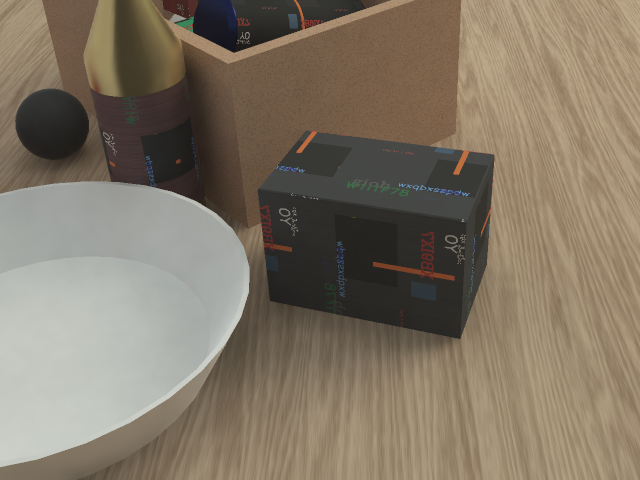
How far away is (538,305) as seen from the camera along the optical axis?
1.629 feet

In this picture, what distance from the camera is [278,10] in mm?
604

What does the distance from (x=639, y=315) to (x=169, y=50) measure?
12.49 inches

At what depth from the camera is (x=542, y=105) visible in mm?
709

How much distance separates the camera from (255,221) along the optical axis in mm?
581

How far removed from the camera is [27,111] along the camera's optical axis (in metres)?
0.641

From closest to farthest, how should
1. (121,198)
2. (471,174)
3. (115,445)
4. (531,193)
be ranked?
(115,445)
(471,174)
(121,198)
(531,193)

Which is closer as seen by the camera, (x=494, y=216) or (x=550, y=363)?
(x=550, y=363)

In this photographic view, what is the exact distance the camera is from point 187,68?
0.558 m

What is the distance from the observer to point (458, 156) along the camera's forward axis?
19.08 inches

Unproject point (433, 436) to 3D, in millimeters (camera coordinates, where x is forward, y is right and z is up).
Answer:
(419, 56, -97)

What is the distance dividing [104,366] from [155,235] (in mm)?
105

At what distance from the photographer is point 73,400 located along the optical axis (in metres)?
0.447

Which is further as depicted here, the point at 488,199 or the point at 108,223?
the point at 108,223

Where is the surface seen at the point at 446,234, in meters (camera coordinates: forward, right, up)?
(0.439, 0.065, 0.003)

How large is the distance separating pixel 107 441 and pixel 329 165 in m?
0.196

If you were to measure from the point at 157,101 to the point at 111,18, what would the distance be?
0.055 metres
